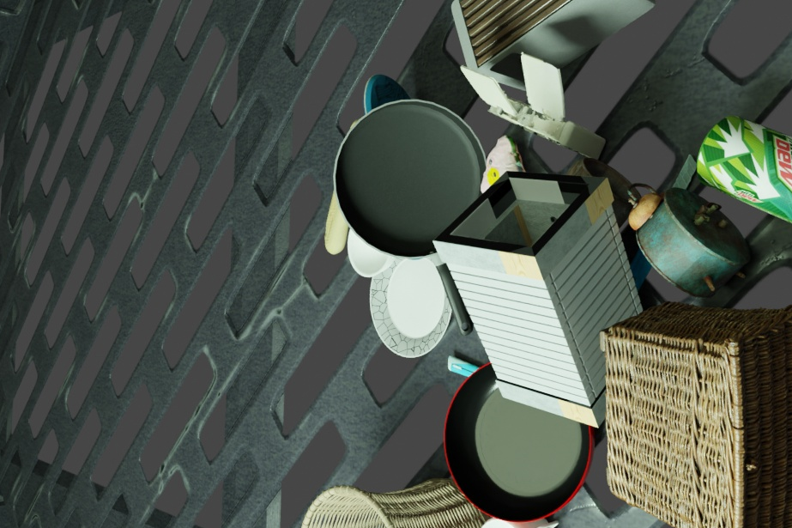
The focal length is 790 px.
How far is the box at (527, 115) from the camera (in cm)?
100.8
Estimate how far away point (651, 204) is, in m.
0.963
